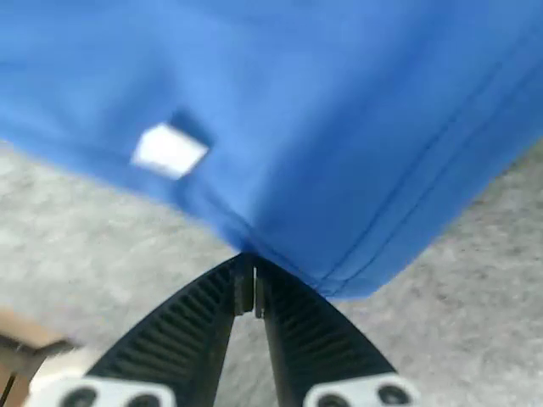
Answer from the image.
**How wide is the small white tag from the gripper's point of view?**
1.7 cm

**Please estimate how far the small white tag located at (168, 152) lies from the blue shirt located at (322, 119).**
4.8 cm

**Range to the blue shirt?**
10.4 cm

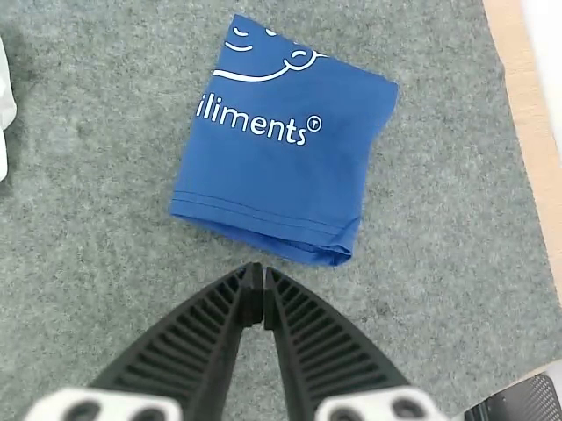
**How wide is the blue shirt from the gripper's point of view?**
13.2 cm

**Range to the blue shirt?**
28.2 cm

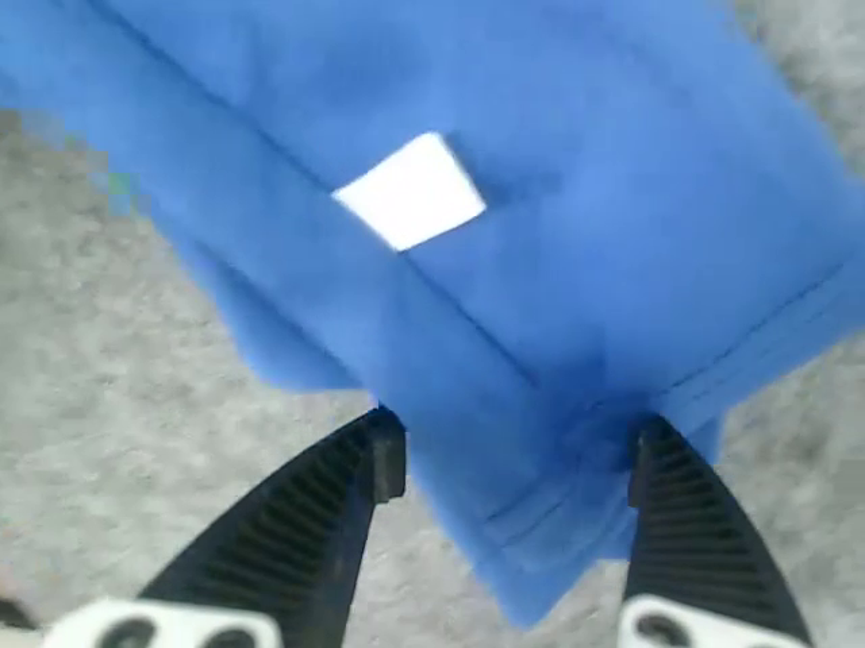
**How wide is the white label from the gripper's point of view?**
2.5 cm

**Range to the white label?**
13.2 cm

